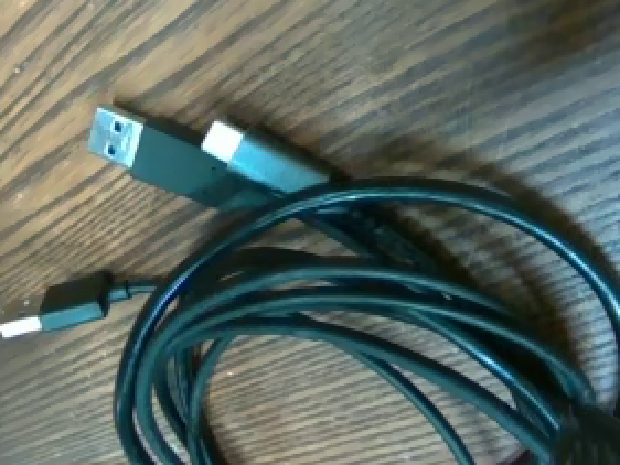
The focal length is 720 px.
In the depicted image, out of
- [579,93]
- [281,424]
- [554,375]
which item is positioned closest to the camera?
[579,93]

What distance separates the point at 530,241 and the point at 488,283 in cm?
1.4

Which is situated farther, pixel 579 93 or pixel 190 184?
pixel 190 184

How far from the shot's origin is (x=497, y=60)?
0.136 m

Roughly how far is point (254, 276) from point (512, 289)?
5.5cm

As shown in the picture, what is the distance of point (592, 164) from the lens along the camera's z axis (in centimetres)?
14.1

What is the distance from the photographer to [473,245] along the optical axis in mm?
158

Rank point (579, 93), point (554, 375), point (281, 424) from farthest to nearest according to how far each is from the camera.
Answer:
point (281, 424) → point (554, 375) → point (579, 93)

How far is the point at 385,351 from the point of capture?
0.535 ft

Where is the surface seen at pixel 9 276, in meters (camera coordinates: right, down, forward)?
(-0.092, 0.014, 0.212)

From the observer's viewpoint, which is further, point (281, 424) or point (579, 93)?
point (281, 424)

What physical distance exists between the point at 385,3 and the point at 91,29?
69 millimetres

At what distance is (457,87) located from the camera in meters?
0.141

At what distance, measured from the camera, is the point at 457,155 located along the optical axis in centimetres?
14.8

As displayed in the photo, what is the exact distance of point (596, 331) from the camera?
159mm

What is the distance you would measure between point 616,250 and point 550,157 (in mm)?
23

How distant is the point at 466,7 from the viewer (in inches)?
5.23

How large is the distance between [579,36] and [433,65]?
0.025 meters

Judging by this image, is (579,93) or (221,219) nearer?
(579,93)

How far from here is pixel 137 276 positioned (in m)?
0.194

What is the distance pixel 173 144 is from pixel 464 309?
0.071 m

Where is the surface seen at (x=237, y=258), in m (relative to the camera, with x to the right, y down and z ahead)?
(-0.018, 0.006, 0.171)

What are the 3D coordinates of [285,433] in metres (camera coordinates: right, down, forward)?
(-0.008, 0.056, 0.206)
